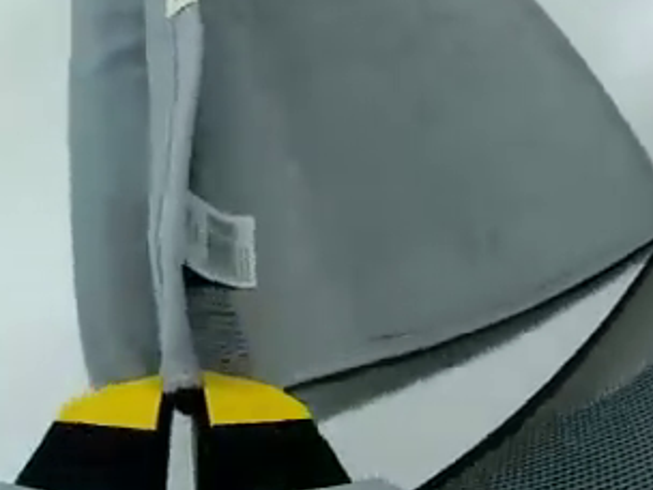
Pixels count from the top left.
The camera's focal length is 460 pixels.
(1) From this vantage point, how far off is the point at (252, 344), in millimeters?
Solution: 164mm or so.
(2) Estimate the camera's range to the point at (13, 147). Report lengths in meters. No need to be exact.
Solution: Roughly 0.17m.
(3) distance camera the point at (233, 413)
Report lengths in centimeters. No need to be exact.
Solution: Close to 9cm.
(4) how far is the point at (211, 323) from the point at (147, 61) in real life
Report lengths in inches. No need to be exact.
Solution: About 5in.
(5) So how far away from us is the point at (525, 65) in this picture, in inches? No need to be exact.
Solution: About 11in from the camera.
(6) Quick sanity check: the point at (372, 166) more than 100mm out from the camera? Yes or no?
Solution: yes
